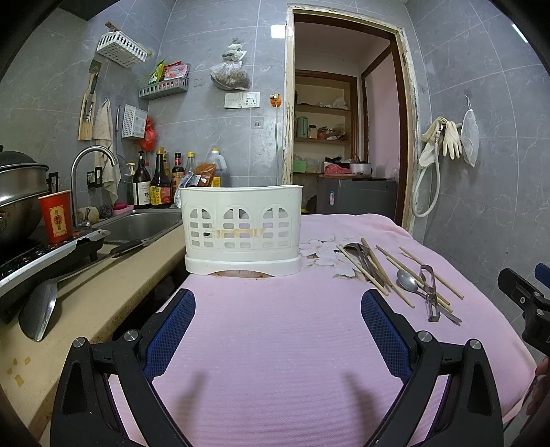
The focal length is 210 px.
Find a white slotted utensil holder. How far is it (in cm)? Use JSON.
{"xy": [242, 229], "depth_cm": 28.6}
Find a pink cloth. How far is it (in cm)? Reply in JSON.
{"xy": [275, 344], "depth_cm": 17.0}
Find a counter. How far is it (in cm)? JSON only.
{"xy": [103, 299], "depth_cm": 19.5}
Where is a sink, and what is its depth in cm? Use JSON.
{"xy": [141, 225], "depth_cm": 73.5}
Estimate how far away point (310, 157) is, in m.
2.210
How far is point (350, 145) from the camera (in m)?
2.071
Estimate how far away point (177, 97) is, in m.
0.849
